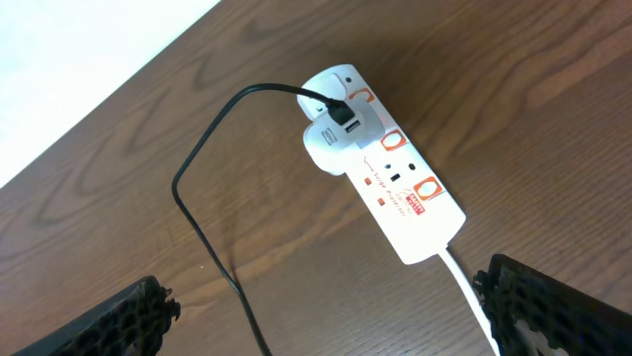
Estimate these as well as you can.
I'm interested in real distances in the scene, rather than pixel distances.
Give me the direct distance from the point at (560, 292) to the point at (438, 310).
It comes to 9.1 in.
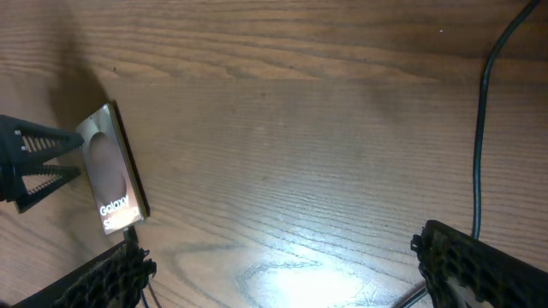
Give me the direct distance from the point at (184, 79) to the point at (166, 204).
It comes to 5.9 in.
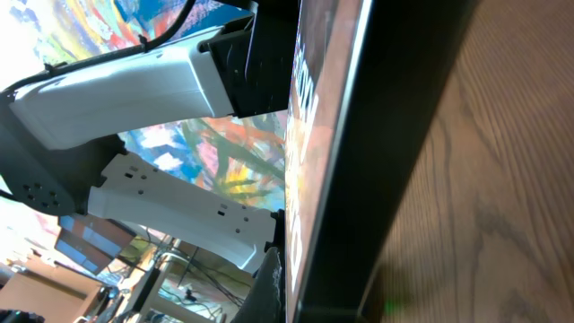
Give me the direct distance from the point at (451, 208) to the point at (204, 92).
It comes to 13.4 in.
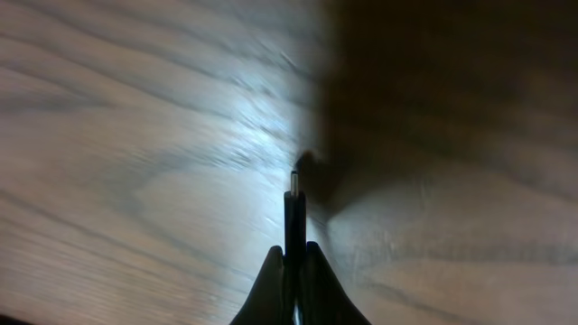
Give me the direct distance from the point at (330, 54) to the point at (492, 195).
It comes to 2.4 in.
